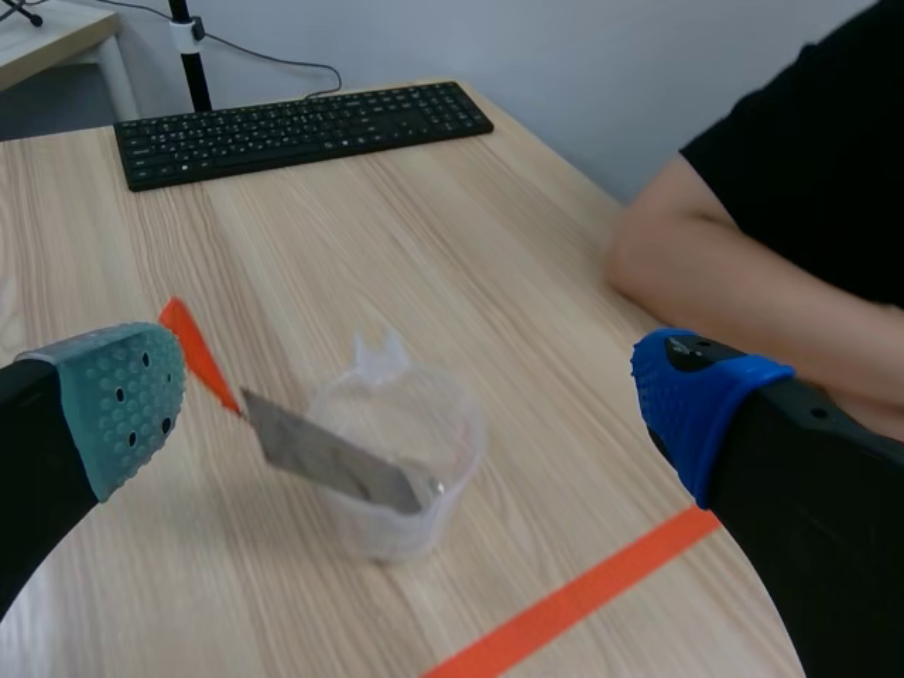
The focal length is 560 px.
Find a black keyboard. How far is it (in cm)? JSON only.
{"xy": [304, 127], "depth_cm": 63.2}
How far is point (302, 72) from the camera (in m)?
0.842
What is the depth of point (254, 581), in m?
0.312
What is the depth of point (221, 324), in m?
0.442
